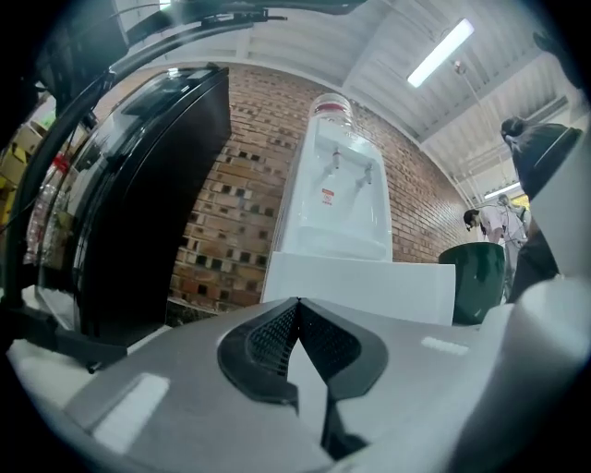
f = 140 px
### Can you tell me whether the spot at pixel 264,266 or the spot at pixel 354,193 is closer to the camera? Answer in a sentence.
I'd say the spot at pixel 354,193.

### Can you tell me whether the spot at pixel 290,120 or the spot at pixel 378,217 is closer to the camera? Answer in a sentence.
I'd say the spot at pixel 378,217.

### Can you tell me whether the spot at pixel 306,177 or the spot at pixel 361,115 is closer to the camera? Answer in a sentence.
I'd say the spot at pixel 306,177.

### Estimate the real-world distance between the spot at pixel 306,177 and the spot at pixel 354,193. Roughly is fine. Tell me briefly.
Just about 16 centimeters.

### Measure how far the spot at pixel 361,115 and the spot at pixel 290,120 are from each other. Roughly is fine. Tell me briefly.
Roughly 98 centimeters in a straight line.

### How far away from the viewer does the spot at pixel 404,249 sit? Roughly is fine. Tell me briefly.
Roughly 91 centimeters.

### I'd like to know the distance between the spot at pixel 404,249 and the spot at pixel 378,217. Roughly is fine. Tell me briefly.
Around 82 centimeters.

